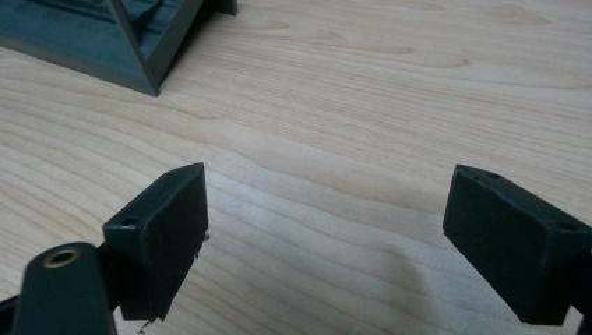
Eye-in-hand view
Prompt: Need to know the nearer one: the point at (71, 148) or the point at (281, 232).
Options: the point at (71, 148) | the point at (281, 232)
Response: the point at (281, 232)

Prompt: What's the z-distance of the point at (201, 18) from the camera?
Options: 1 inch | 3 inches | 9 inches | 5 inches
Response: 9 inches

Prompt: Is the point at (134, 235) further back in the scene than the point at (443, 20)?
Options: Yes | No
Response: No

